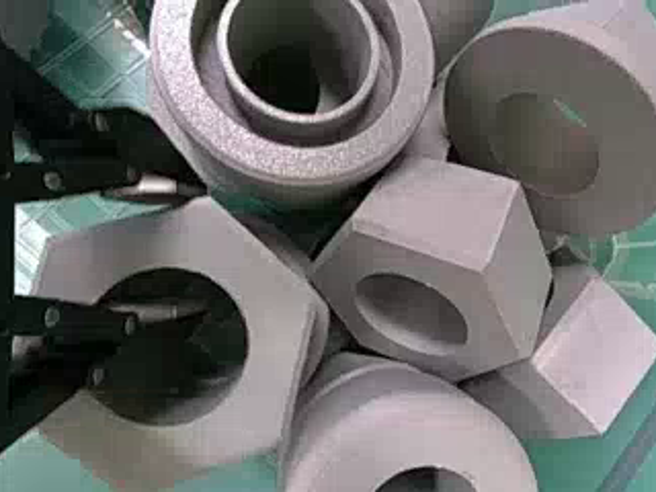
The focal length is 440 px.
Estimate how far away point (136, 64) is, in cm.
24.1
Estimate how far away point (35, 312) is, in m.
0.095
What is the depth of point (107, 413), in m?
0.134
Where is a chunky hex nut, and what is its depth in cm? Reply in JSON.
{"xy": [429, 275], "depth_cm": 15.8}
